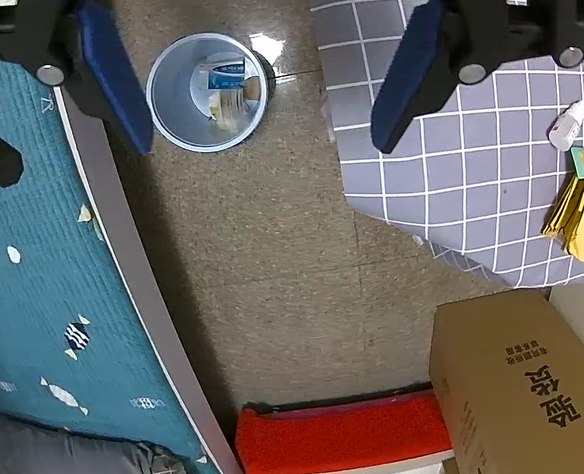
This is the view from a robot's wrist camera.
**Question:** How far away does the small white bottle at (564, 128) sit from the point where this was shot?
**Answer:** About 25.9 cm

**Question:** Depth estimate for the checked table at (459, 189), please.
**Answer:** About 30.7 cm

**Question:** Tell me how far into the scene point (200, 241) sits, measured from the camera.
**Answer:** About 110.9 cm

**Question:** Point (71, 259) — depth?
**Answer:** About 65.2 cm

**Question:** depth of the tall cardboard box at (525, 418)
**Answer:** About 74.0 cm

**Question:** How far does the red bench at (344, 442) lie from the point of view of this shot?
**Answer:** About 116.4 cm

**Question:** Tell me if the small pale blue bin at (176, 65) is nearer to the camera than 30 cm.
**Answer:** No

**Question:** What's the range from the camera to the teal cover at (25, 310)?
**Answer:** About 71.3 cm

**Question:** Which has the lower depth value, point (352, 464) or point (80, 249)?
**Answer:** Point (80, 249)

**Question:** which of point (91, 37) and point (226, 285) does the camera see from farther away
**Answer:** Point (226, 285)

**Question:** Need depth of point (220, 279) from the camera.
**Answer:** About 116.9 cm

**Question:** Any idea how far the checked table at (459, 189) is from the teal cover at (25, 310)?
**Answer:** About 91.3 cm

